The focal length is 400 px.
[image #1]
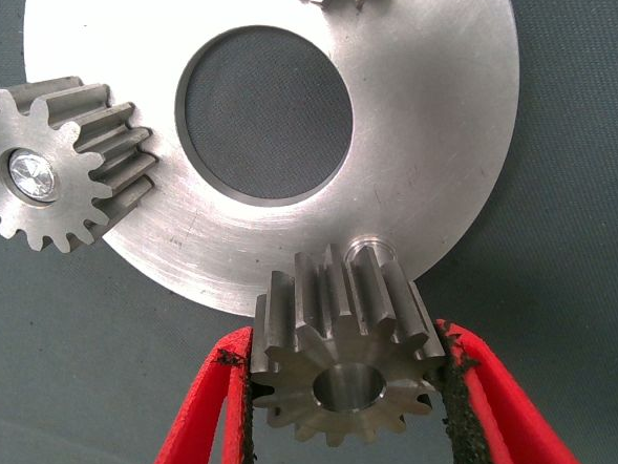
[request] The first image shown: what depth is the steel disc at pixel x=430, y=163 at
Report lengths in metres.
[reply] Around 0.116 meters
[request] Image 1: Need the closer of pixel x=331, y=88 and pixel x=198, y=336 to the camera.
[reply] Pixel x=331, y=88
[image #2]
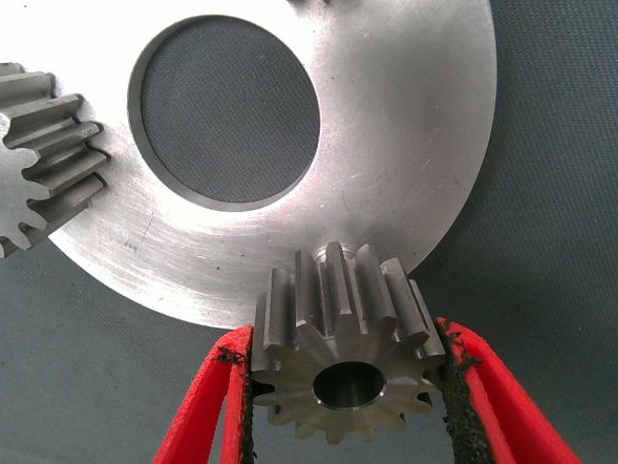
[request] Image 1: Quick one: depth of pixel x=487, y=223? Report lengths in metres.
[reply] Around 0.131 meters
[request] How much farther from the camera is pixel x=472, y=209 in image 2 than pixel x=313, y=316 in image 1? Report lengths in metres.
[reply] 0.038 meters
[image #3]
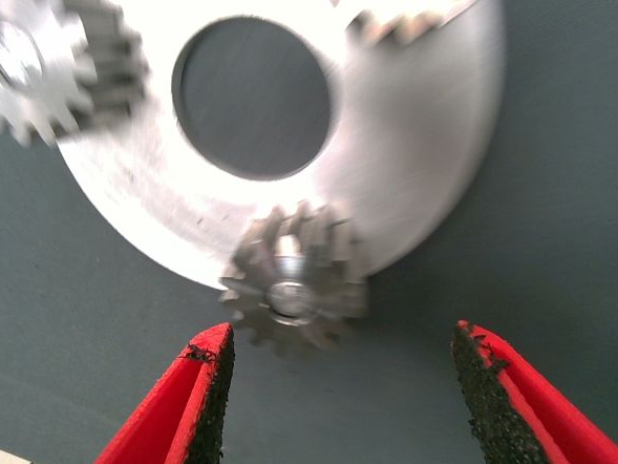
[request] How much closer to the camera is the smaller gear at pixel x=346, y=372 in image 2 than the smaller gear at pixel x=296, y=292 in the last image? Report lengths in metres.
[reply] 0.021 meters
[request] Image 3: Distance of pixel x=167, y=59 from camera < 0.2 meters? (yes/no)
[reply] Yes
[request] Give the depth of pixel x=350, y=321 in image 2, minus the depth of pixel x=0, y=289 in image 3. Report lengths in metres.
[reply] -0.091 meters
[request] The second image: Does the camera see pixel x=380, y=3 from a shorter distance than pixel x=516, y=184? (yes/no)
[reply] Yes
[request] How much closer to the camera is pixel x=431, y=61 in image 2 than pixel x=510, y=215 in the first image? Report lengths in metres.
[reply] 0.034 meters
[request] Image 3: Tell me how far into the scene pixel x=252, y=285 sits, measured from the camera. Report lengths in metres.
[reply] Around 0.115 meters
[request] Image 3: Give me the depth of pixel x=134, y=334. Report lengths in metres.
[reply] Around 0.171 meters
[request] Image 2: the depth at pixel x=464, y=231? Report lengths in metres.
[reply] Around 0.123 meters
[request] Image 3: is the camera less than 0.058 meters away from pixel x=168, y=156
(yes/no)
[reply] No
